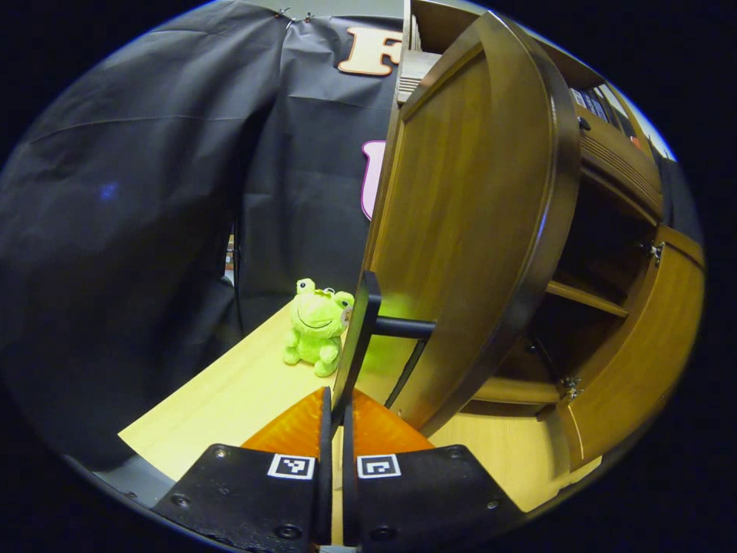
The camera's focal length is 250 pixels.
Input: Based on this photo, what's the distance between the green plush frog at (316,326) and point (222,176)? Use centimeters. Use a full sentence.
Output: The green plush frog at (316,326) and point (222,176) sit about 43.2 centimeters from each other.
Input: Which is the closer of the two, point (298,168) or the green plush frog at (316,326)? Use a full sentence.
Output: Between point (298,168) and the green plush frog at (316,326), the lens is nearest to the green plush frog at (316,326).
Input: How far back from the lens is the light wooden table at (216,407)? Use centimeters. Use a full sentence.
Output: From the lens, the light wooden table at (216,407) is about 32.6 centimeters away.
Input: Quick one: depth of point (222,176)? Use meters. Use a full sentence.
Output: The range from the camera to point (222,176) is 0.433 meters.
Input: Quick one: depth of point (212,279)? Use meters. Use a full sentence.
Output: Seen from the camera, point (212,279) lies at a depth of 0.567 meters.
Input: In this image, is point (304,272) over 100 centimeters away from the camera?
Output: no
